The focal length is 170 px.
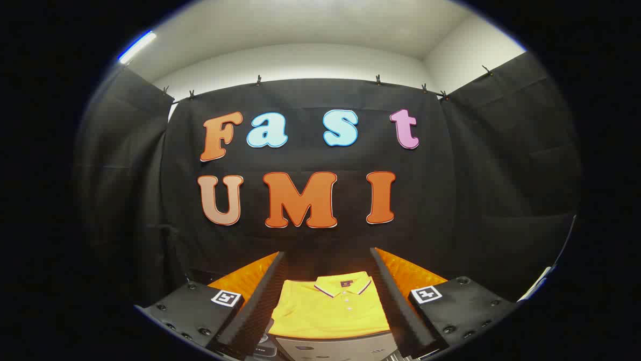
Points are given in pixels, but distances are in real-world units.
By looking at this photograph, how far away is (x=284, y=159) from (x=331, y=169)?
0.259 metres

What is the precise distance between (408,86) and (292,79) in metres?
0.862

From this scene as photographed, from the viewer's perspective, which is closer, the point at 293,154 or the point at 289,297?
the point at 289,297

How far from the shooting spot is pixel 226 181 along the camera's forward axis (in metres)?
0.886

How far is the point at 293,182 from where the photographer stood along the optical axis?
0.892 metres

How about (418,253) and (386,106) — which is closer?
(418,253)

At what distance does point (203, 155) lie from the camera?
2.943 ft

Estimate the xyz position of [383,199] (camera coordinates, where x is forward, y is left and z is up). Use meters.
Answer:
(0.893, -0.339, -0.118)

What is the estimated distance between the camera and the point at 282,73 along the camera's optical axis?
3.446ft

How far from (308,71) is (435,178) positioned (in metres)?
1.250

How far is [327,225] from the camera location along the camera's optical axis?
876 mm

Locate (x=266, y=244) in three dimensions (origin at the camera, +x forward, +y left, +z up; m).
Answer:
(0.863, 0.301, -0.404)

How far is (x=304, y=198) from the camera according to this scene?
2.900ft

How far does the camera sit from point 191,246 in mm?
843

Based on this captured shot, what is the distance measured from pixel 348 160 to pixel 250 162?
536 millimetres

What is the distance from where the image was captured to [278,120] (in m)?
0.933

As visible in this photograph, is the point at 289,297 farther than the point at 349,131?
No

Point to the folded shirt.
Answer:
[330, 310]
